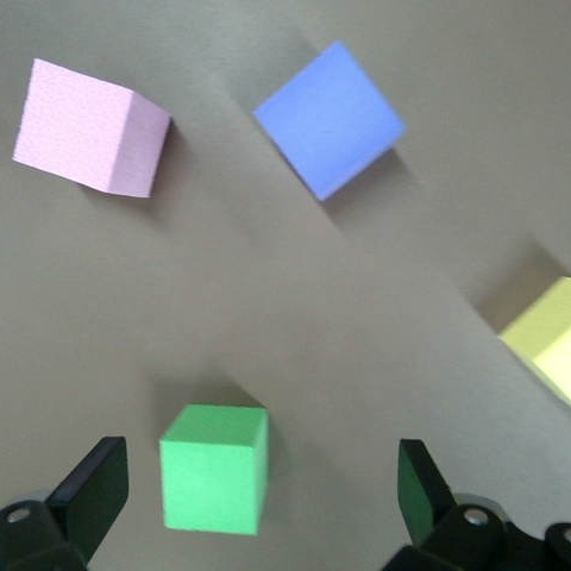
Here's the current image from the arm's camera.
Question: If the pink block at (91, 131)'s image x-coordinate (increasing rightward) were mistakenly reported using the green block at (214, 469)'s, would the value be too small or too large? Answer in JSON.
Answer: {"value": "too large"}

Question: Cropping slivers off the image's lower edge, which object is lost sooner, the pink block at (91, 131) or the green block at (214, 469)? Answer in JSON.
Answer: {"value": "the green block"}

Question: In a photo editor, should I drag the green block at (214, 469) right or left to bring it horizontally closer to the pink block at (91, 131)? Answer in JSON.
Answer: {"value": "left"}

